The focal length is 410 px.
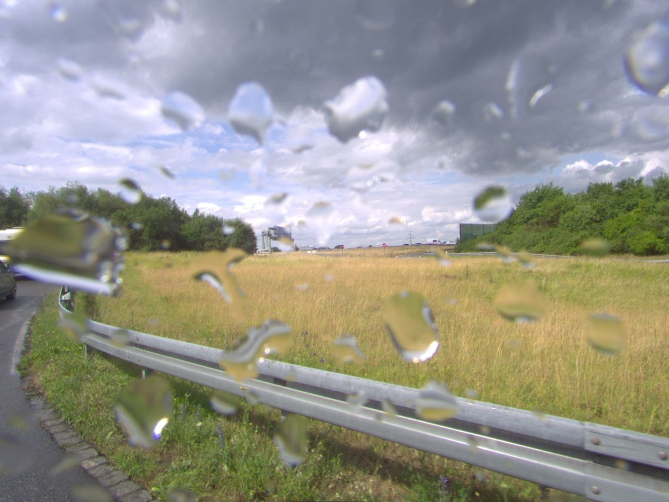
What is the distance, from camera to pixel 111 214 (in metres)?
70.3

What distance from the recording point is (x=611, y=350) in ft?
25.9

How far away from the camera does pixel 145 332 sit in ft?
25.8

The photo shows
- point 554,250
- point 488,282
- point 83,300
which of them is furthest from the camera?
point 554,250

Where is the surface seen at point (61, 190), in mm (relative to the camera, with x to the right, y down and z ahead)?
(-45936, -9712, 68324)

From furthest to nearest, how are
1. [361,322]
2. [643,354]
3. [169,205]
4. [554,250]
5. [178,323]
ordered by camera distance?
[169,205]
[554,250]
[361,322]
[178,323]
[643,354]

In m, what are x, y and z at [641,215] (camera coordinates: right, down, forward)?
(35.98, -3.98, 48.93)

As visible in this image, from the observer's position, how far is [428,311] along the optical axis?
1341 cm

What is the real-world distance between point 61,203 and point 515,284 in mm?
72149

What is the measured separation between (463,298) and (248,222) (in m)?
66.1

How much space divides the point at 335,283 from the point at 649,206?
46025 millimetres

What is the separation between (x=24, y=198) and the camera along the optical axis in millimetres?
67793

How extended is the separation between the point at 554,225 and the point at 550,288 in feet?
162

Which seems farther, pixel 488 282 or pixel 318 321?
pixel 488 282

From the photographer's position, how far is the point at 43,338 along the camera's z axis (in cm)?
687

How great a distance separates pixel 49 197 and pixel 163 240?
18486mm

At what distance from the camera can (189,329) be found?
844cm

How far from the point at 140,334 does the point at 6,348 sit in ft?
7.56

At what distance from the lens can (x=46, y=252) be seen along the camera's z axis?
23.4 m

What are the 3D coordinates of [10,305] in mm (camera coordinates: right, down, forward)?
(-9458, 1526, 11773)

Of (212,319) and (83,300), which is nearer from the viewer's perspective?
(212,319)

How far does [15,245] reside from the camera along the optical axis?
20.9 metres

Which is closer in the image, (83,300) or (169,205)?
(83,300)
